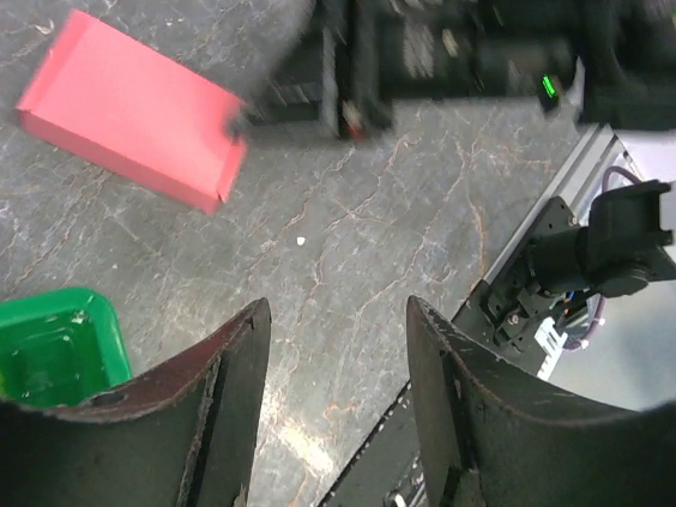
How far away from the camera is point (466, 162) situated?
19.45 inches

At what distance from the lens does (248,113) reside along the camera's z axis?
0.299 metres

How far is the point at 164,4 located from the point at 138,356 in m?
0.263

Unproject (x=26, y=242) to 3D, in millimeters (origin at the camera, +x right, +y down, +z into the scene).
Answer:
(-185, -6, 279)

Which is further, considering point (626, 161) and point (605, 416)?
point (626, 161)

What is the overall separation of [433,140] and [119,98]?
11.66 inches

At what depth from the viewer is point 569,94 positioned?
251 millimetres

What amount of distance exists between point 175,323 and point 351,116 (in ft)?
0.575

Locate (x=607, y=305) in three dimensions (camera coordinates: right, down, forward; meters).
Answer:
(0.327, 0.063, 0.564)

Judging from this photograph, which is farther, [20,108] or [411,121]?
[411,121]

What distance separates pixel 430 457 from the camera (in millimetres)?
109

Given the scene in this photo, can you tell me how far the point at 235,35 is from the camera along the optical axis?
15.05 inches

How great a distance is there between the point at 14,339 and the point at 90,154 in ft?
0.393

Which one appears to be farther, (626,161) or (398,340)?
(626,161)

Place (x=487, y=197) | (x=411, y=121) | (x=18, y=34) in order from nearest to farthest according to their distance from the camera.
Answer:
1. (x=18, y=34)
2. (x=411, y=121)
3. (x=487, y=197)

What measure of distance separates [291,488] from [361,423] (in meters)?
0.071

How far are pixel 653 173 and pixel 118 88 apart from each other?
0.720m

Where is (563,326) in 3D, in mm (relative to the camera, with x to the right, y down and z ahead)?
(249, 80, 513)

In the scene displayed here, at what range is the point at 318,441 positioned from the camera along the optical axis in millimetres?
346

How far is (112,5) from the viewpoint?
1.099 ft

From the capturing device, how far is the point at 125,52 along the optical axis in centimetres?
30.4

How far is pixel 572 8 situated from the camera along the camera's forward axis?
0.217 m

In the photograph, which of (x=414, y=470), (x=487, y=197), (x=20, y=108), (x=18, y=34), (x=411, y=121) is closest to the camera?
(x=20, y=108)
